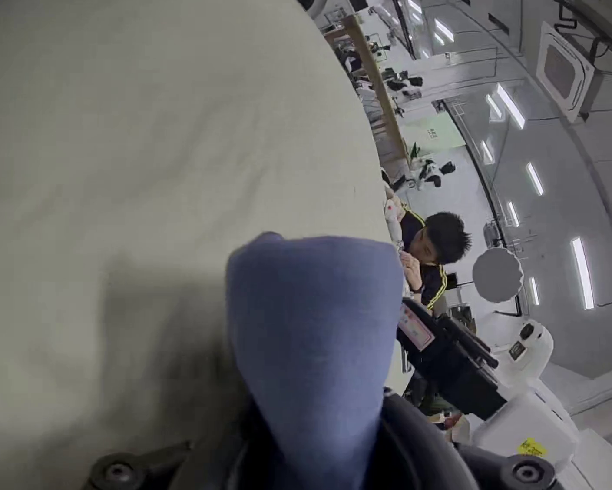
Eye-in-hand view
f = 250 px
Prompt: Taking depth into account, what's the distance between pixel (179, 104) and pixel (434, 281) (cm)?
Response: It's about 111.8 cm.

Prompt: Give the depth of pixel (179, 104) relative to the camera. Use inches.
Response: Depth: 4.7 in.

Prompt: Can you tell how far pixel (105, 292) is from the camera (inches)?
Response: 2.7 in, roughly.

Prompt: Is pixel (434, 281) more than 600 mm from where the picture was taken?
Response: yes

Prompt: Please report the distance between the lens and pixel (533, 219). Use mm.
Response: That's 3623 mm.

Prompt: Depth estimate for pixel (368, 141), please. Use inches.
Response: Around 34.6 in.

